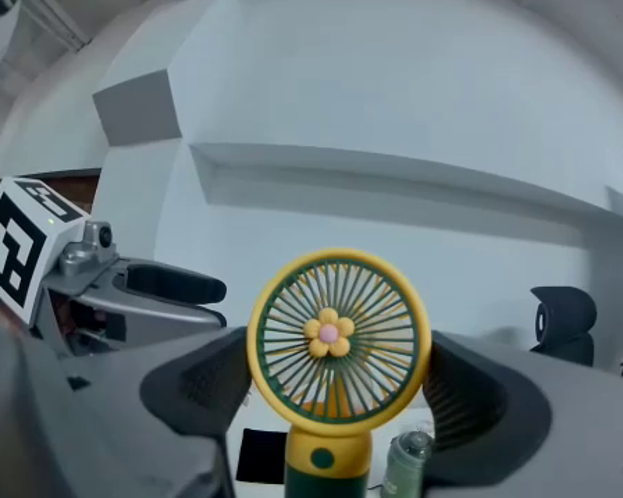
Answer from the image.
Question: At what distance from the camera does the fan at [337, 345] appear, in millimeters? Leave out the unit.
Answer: 77

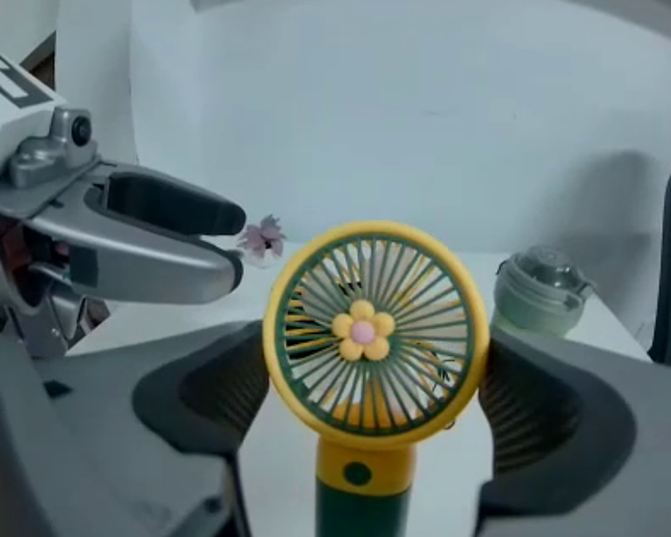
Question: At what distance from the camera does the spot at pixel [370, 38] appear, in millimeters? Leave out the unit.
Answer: 377

